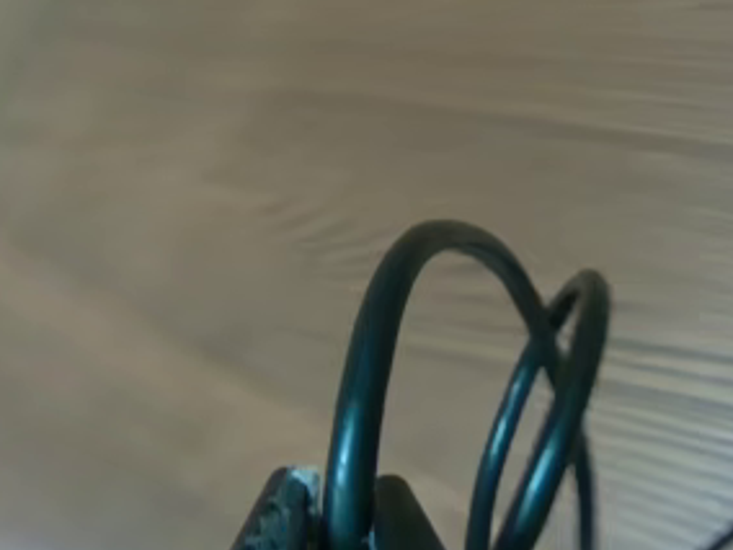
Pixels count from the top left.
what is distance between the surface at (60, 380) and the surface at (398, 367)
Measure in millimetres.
Estimated: 301 mm.

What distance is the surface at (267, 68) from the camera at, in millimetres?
It's about 652 mm away.

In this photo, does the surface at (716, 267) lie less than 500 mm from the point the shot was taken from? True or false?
true

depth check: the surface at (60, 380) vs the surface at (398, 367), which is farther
It's the surface at (60, 380).

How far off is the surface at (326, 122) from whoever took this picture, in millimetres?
I'd say 588 mm.

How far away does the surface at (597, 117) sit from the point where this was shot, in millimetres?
Approximately 466 mm.

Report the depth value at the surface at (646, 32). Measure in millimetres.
It's 469 mm away.

